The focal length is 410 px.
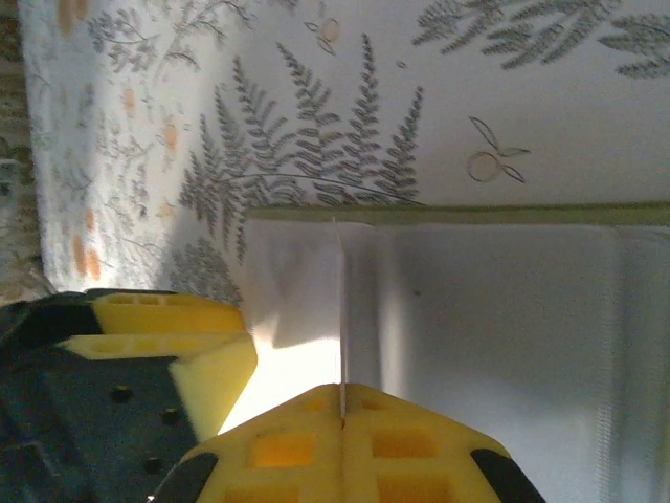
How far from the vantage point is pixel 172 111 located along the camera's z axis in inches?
8.69

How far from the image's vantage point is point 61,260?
0.424m

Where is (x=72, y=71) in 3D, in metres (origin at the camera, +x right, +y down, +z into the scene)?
(-0.211, -0.142, 0.321)

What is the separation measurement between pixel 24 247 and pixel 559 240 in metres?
0.630

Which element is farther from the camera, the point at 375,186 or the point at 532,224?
the point at 375,186

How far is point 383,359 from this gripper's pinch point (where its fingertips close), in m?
0.042

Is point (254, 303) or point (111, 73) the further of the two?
point (111, 73)

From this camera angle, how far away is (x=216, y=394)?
14.2 cm

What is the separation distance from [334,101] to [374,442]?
112 mm

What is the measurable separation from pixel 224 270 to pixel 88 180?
0.668ft

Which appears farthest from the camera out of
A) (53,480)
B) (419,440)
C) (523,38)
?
(53,480)

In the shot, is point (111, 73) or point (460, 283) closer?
point (460, 283)

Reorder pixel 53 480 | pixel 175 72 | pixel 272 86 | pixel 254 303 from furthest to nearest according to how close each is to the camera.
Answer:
pixel 175 72, pixel 254 303, pixel 272 86, pixel 53 480

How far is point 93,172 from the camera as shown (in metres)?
0.320

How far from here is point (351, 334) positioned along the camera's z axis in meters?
0.140

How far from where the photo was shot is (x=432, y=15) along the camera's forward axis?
0.373 ft

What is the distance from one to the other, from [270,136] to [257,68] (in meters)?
0.029

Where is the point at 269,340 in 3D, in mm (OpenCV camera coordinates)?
(-31, 40, 184)

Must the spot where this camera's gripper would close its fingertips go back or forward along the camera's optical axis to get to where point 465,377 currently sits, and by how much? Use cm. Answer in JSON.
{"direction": "forward", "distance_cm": 2.0}

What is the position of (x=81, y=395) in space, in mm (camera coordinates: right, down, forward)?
(-77, 43, 121)

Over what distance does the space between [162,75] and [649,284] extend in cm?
23.6

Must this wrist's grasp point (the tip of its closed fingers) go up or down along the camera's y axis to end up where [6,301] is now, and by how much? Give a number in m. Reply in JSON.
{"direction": "down", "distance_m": 0.030}

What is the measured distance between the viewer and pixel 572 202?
96 millimetres

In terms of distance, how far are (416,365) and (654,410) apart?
0.058m

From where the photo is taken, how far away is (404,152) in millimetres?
126

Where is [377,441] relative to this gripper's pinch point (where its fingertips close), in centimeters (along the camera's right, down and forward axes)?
(0.6, -0.3, -2.3)

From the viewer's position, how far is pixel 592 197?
0.093 m
